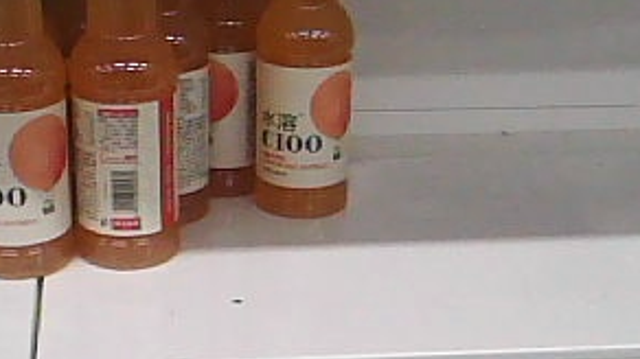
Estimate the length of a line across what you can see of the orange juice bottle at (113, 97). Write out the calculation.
Real size ≈ 5.7 cm
Edge pixels: (73, 98), (174, 96)
Size in the image = √((174 - 73)² + (98 - 96)²) = 101 px
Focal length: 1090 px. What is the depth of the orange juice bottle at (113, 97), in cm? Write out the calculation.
Distance = focal length × real size / size in the image = 1090 × 5.7 / 101 = 61.5 cm
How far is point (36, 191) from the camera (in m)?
0.622
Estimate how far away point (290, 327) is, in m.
0.592
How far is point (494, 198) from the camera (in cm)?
75.9
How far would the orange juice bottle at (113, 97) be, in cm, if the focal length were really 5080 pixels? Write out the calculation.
Distance = focal length × real size / size in the image = 5080 × 5.7 / 101 = 286.7 cm
